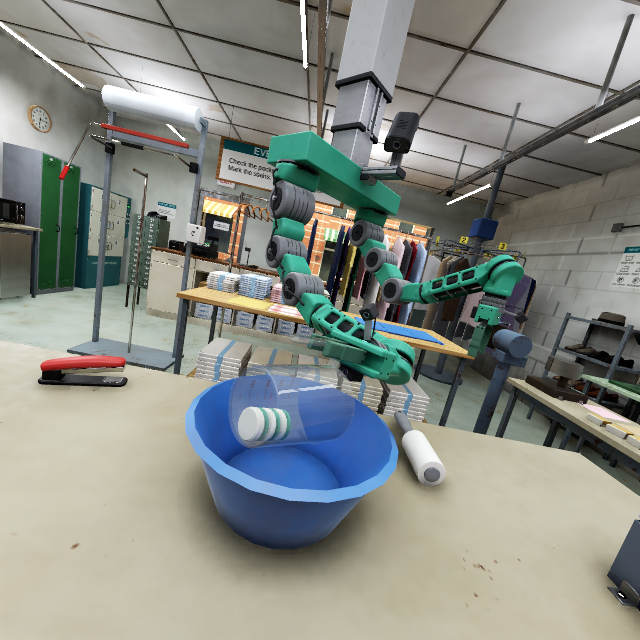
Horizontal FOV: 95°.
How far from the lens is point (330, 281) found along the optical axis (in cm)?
258.7

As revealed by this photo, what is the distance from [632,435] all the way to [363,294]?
187.2 cm

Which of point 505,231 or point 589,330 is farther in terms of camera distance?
point 505,231

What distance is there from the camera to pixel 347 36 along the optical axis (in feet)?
3.273

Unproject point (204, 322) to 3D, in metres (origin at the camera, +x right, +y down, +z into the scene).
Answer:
(-1.638, 0.035, 4.125)

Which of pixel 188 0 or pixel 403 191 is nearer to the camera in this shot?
pixel 188 0

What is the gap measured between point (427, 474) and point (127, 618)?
0.450 metres

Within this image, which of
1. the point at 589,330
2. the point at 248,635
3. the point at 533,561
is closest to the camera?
the point at 248,635

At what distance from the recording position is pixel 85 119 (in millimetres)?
4564

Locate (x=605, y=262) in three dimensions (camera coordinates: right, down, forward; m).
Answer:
(3.146, -0.634, 3.205)

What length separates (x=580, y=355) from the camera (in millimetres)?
2906

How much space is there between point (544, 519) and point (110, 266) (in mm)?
6389

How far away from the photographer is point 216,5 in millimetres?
2250

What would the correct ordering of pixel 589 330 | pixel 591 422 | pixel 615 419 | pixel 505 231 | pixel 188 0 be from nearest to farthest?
pixel 591 422 < pixel 615 419 < pixel 188 0 < pixel 589 330 < pixel 505 231

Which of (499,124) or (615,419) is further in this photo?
(499,124)

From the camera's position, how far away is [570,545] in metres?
0.468

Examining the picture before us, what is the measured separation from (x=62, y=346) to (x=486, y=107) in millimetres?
4477

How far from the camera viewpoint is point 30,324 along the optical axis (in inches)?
115.05

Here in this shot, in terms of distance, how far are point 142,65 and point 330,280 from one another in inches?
134.59

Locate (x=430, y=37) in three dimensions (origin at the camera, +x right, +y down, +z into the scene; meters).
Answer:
(0.801, -2.047, 2.108)

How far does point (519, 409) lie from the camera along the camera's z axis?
3.633 metres

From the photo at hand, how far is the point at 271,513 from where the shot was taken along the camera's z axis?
315 mm

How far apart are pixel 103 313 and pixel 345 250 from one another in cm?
326.7
